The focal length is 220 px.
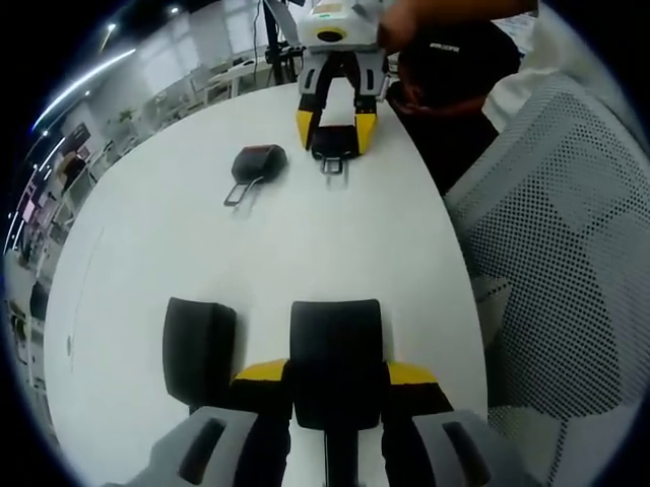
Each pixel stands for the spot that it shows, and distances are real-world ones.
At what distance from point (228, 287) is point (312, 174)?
13.6 centimetres

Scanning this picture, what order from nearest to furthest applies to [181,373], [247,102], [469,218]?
[181,373] → [469,218] → [247,102]

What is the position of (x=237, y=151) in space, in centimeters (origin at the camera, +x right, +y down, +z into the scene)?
(-13.0, -14.3, 24.6)

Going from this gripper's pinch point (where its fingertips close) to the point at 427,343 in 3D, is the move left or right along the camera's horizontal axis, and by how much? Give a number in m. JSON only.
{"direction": "right", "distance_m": 0.058}

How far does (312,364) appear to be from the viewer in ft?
0.31

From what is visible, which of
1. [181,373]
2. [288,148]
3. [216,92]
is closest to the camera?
[181,373]

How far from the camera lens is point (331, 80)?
0.20 metres

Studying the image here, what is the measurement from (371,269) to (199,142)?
359mm

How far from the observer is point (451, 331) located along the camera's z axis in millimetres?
126

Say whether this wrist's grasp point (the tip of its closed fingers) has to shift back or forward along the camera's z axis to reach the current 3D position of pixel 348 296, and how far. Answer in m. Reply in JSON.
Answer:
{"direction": "forward", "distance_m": 0.029}

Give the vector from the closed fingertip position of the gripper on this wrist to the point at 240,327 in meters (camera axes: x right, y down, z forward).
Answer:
(-0.069, -0.009, 0.021)

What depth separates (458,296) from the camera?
13.8 centimetres

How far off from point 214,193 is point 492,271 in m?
0.28

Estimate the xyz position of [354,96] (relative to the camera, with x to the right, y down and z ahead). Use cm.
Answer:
(2.4, -17.3, 18.4)

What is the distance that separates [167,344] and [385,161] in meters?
0.26

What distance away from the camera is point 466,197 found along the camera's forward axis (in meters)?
0.17

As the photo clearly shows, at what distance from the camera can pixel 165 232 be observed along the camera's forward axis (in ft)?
0.61

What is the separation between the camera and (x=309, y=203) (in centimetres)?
18.8

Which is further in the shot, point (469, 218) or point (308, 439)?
point (469, 218)

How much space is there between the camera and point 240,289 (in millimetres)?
151

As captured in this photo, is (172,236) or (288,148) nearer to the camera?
(172,236)

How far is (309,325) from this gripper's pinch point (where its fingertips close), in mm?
31

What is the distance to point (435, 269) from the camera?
5.89 inches

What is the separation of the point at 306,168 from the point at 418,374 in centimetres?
20.7

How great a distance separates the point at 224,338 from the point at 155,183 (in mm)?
301

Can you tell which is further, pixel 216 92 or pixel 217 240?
pixel 216 92

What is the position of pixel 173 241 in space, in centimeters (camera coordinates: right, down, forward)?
(-16.6, -1.6, 17.9)
